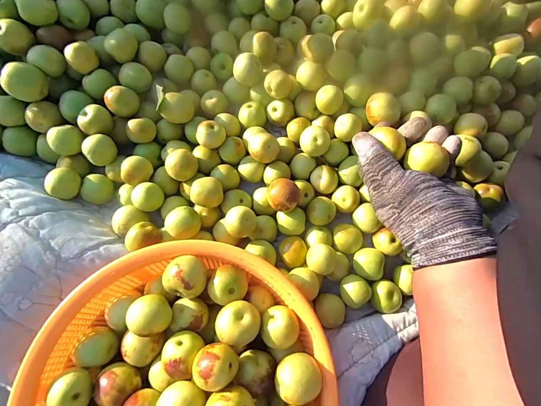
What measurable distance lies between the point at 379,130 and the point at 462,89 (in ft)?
0.586

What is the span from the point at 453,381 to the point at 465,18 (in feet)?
1.420

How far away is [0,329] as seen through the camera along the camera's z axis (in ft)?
0.953

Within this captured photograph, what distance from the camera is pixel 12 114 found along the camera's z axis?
371 mm

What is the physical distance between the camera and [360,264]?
1.143 ft

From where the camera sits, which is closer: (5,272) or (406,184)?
(406,184)

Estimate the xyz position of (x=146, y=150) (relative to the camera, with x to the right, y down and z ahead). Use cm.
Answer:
(-15.6, -6.7, 38.8)

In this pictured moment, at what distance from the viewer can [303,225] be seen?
36.4 cm

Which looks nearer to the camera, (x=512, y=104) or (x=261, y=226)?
(x=261, y=226)

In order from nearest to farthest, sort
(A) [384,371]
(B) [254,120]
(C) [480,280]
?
(C) [480,280], (A) [384,371], (B) [254,120]

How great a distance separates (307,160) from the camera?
383 mm

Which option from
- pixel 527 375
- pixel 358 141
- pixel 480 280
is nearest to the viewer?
pixel 527 375

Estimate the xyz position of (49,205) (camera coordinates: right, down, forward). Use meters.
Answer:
(-0.245, 0.002, 0.348)

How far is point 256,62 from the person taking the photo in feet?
1.262

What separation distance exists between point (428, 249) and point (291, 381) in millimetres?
157

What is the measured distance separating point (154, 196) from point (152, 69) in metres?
0.180

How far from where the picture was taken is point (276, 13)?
0.416 metres

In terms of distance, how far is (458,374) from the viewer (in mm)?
203

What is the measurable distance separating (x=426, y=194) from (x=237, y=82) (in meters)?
0.277

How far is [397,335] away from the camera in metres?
0.330

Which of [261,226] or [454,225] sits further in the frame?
[261,226]

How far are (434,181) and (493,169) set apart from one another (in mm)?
195

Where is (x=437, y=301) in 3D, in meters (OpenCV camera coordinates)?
(0.127, 0.075, 0.227)
